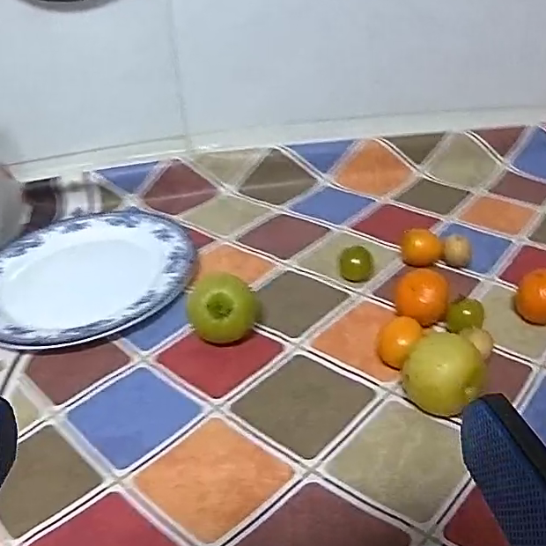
Question: Suppose a tracker confused the two and placed the green apple located at (x=223, y=306) at the small fruit located at (x=423, y=295)'s location. In the image, is its error toward the right or left?
Answer: right

Question: If the arm swaps the places of the green apple located at (x=223, y=306) and the small fruit located at (x=423, y=295), which way does the green apple located at (x=223, y=306) travel in the image, left or right?
Answer: right

